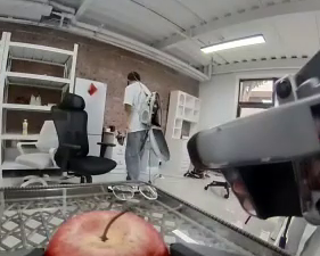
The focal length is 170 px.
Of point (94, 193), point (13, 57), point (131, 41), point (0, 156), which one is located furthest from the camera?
point (131, 41)

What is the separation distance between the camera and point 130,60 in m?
3.460

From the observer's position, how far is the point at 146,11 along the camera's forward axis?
106.17 inches

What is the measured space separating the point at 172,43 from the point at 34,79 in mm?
2629

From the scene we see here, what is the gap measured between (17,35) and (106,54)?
157.0cm

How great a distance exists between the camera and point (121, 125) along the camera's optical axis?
10.930 ft

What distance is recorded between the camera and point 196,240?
285 millimetres

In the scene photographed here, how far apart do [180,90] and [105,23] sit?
232.7cm

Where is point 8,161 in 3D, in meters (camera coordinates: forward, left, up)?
(1.696, 2.040, -0.374)

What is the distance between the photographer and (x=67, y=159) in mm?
1283

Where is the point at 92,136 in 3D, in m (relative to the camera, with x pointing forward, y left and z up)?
(2.393, 0.972, -0.096)

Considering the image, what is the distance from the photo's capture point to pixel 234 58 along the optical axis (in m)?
4.060

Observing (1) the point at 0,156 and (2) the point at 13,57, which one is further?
(2) the point at 13,57

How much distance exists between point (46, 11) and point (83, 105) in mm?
1648

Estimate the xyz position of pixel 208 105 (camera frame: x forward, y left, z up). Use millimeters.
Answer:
(4678, -1234, 594)

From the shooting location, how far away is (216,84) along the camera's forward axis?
15.139 ft

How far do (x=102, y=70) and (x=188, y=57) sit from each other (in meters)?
2.266

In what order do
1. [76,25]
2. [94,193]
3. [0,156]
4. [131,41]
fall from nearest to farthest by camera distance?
1. [94,193]
2. [0,156]
3. [76,25]
4. [131,41]

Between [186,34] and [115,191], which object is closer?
[115,191]

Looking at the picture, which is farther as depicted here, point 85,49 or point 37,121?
point 85,49

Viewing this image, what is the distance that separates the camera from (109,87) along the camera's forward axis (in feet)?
10.343

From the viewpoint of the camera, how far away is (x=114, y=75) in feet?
10.550

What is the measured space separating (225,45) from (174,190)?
249.4 cm
